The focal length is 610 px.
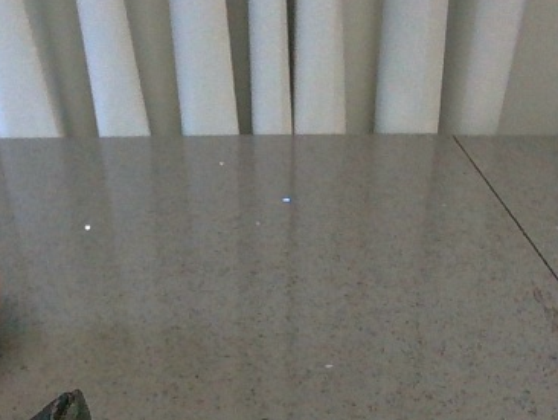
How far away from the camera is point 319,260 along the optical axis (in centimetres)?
44.7

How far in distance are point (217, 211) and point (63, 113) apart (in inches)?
11.53

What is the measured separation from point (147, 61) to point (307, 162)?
0.215m

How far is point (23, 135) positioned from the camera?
0.705m

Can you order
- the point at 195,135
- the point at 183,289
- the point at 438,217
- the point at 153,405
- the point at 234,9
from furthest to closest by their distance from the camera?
the point at 195,135 → the point at 234,9 → the point at 438,217 → the point at 183,289 → the point at 153,405

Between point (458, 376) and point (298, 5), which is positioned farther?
point (298, 5)

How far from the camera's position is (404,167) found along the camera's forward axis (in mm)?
619

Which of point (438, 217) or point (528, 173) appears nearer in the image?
point (438, 217)

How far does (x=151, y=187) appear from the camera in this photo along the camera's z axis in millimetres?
575

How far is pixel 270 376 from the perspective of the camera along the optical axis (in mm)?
327

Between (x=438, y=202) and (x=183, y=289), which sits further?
(x=438, y=202)

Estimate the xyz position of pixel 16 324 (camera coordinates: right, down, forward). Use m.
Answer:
(-0.166, 0.072, 0.374)

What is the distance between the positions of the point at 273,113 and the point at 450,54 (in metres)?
0.207

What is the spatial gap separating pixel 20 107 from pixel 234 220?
33.5 centimetres

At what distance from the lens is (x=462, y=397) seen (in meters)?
0.312

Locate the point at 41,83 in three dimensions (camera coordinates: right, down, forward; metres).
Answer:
(-0.264, -0.140, 0.684)

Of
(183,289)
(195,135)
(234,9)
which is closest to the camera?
(183,289)

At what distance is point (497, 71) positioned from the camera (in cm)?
68.7

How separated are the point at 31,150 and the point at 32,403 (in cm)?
41.1

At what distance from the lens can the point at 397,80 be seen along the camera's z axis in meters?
0.685

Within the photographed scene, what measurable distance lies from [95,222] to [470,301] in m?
0.306

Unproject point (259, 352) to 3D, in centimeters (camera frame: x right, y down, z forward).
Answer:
(-1.1, 8.2, 34.7)

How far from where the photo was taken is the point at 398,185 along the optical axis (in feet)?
1.900
